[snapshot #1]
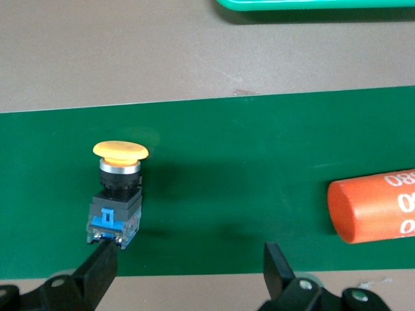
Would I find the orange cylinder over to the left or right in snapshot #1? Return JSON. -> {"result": "right"}
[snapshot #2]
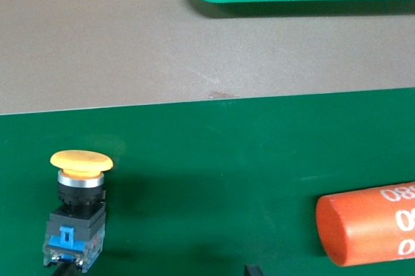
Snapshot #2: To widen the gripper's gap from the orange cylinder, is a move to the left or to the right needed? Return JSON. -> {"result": "left"}
